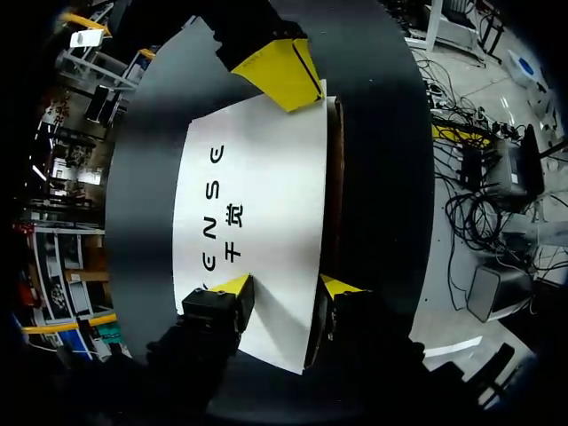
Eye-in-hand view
> What's the depth of the spot at pixel (x=407, y=311) in this frame in cm? Reply in plain English.
The depth is 11.3 cm.
> What depth does the camera see the spot at pixel (x=414, y=333) at in cm? Reply in plain English.
Close to 63.1 cm.
> how much further is the spot at pixel (x=202, y=207) than the spot at pixel (x=259, y=143) from the cam
[cm] Reply in plain English.
I'd say 2.2 cm.
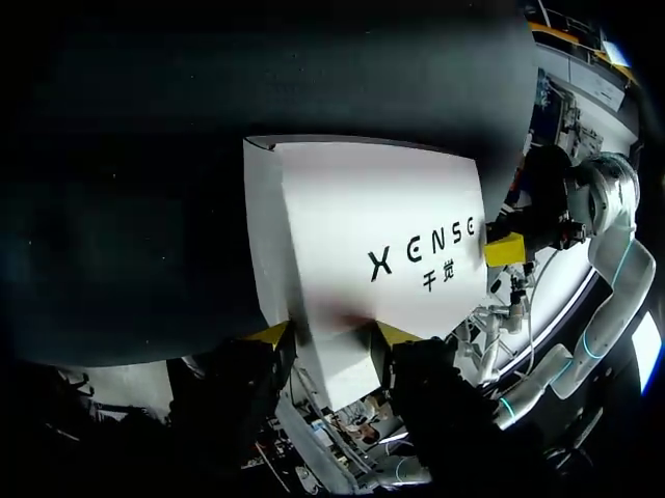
> What's the depth of the spot at pixel (x=195, y=132) in this frame in cm? Reply in plain English.
The depth is 8.5 cm.
> What depth does the camera see the spot at pixel (x=457, y=86) at in cm? Reply in plain English.
Close to 15.7 cm.
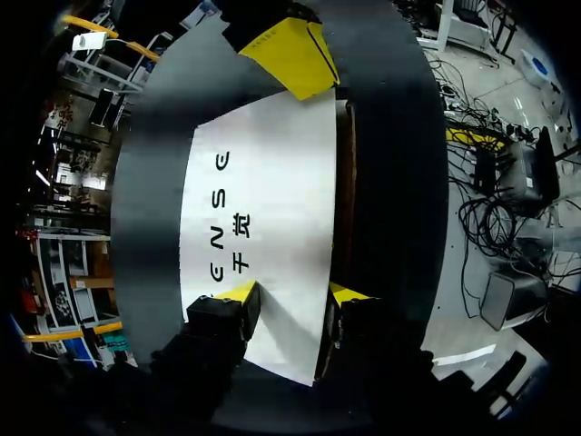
> What's the depth of the spot at pixel (x=429, y=103) in this frame in cm? Reply in plain English.
The depth is 11.6 cm.
> What depth does the camera see the spot at pixel (x=155, y=93) at in cm? Reply in plain English.
Close to 30.4 cm.
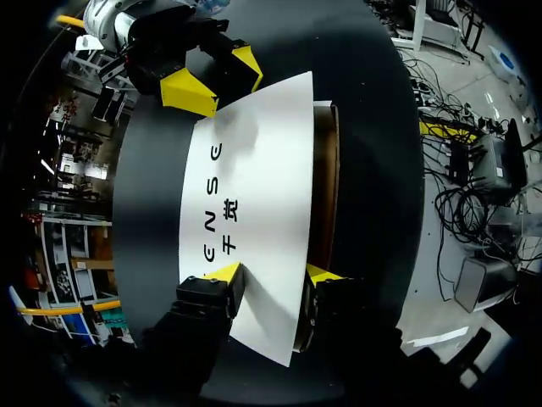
> What's the depth of the spot at pixel (x=379, y=294) in this frame in cm? Reply in plain English.
The depth is 11.8 cm.
> What depth does the camera see the spot at pixel (x=135, y=175) at in cm? Reply in plain English.
Close to 30.6 cm.
